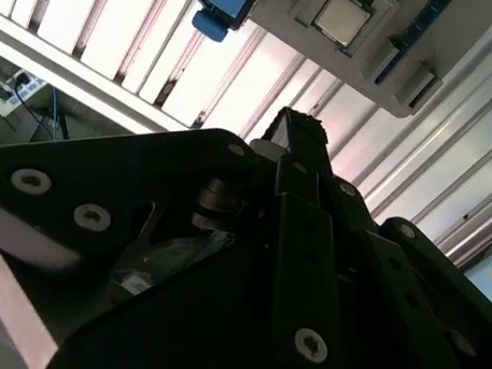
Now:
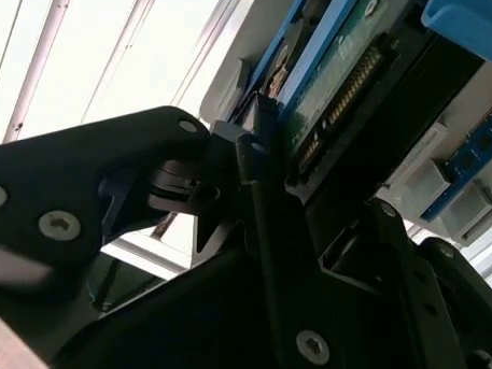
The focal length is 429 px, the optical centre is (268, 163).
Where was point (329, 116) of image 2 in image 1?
out of view
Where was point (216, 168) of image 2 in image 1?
moved
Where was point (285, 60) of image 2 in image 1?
out of view
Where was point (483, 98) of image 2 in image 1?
out of view
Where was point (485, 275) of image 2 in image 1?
[436, 161]
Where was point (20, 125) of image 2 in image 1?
out of view
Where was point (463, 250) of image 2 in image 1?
[416, 133]
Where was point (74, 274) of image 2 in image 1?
on the gripper
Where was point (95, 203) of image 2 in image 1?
on the gripper
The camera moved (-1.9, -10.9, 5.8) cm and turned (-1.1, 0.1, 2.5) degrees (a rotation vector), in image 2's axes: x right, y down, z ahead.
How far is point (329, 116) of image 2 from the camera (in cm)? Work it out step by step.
In image 1: out of view, so can't triangulate
Depth by eye ≈ 11.5 cm
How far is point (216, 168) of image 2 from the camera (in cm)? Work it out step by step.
In image 1: it moved, so can't triangulate
Depth by eye ≈ 11.0 cm
